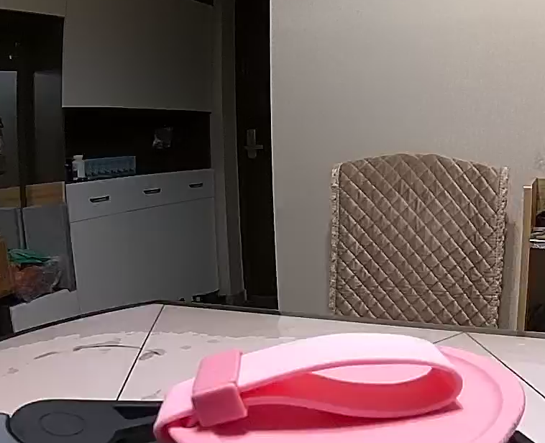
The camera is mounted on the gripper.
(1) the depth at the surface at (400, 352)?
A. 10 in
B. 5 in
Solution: B
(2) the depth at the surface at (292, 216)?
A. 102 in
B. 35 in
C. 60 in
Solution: C
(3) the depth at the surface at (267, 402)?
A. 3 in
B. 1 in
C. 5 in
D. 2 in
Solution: C
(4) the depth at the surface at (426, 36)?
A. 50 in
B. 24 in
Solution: A
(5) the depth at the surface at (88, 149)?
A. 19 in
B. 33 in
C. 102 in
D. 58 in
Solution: C
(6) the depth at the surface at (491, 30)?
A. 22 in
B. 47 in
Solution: B
